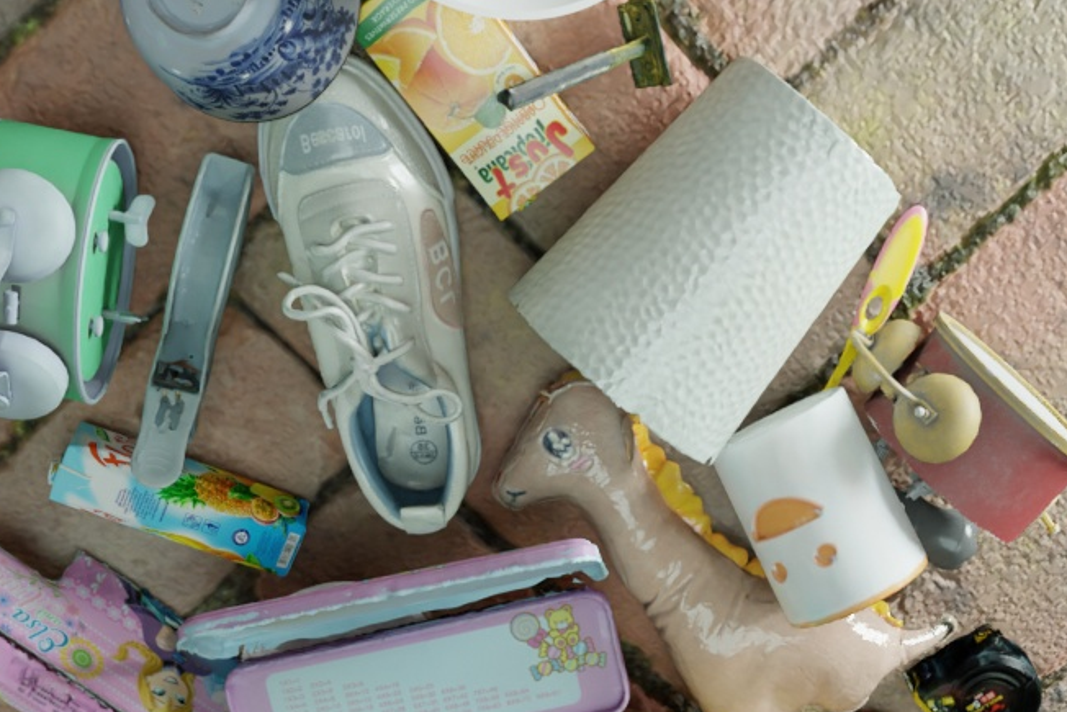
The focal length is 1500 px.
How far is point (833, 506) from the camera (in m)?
0.76
